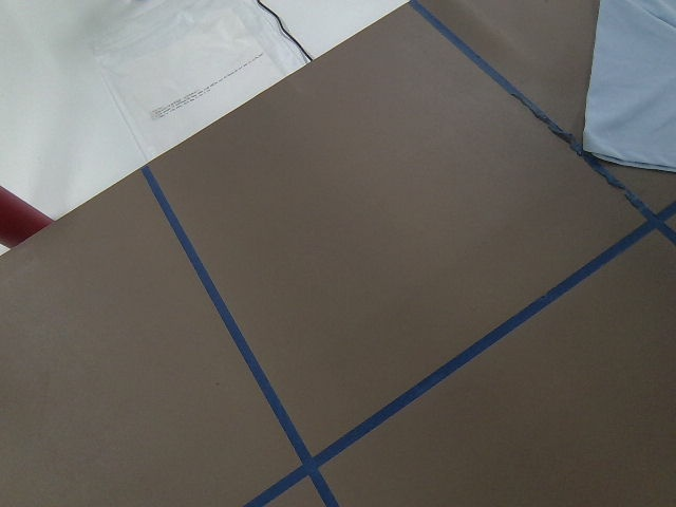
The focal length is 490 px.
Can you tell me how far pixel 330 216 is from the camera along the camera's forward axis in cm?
53.6

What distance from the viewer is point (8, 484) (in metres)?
0.480

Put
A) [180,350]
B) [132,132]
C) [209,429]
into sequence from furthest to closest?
1. [132,132]
2. [180,350]
3. [209,429]

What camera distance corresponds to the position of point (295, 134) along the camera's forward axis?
0.585 metres

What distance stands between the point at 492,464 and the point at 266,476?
199 mm

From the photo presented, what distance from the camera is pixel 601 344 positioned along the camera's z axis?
0.440 metres

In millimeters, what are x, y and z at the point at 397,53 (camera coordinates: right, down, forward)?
(73, -251, 607)

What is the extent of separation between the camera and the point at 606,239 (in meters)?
0.476

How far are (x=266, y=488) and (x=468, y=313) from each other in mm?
245

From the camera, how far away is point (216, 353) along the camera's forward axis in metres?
0.497

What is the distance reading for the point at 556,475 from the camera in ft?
1.337

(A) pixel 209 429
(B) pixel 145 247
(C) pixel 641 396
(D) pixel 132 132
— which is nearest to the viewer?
(C) pixel 641 396

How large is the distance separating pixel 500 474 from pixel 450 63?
1.475 ft

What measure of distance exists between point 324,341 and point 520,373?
0.183 meters

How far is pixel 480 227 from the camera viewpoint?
1.647ft

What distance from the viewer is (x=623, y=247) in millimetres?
471

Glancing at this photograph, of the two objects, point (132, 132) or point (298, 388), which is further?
point (132, 132)

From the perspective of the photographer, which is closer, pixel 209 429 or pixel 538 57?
pixel 209 429

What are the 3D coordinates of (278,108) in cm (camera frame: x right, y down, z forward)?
(-7.4, -18.2, 60.5)

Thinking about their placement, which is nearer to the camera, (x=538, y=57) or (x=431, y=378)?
(x=431, y=378)

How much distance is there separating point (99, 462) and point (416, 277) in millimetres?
357

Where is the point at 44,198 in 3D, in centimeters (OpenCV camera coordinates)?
(-44.6, -8.9, 74.5)
